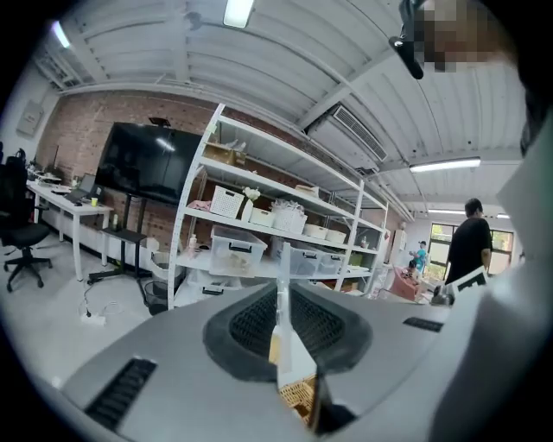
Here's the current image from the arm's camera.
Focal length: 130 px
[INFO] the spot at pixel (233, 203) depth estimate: 1.052 meters
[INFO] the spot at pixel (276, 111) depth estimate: 1.820 meters
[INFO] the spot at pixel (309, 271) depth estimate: 1.348 meters
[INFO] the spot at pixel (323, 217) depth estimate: 2.231 meters
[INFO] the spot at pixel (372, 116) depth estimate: 1.325 meters
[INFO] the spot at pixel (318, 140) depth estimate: 1.903 meters
